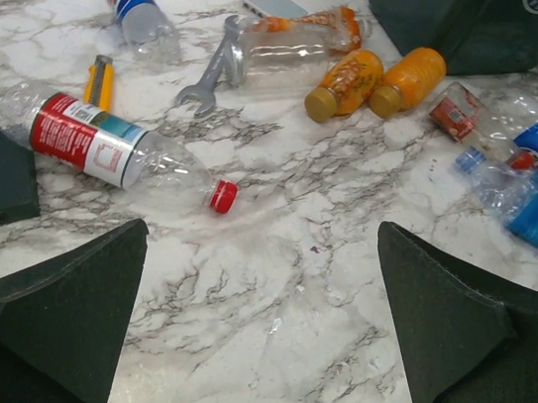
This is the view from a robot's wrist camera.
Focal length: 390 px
Does hugging the left side of the frame give less or more clearance from the blue cap at x=469, y=160 than hugging the right side?
(A) less
(B) more
=> B
Pushed sideways the short way to the frame's border, which border does the blue cap at x=469, y=160 hit, right or left?
(A) right
(B) left
=> A
Seen from the camera, to align the gripper with the wrench at x=202, y=91, should I move the gripper left or right?
(A) left
(B) right
=> A
